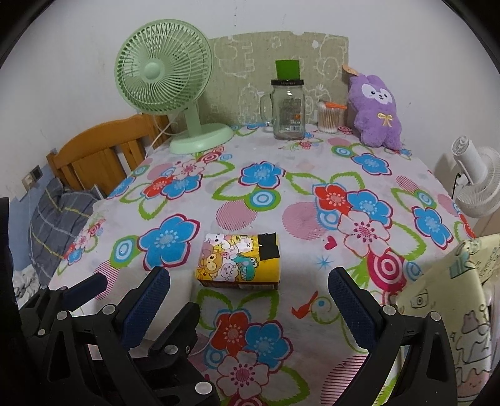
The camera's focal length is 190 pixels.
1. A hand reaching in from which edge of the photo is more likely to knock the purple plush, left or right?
right
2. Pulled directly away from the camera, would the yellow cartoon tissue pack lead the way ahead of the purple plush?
no
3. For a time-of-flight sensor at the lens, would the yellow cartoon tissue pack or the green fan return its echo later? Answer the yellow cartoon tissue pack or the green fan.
the green fan
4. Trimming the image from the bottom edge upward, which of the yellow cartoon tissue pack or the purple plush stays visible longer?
the purple plush
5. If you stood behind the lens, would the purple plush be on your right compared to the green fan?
yes
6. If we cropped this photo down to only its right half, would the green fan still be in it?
no
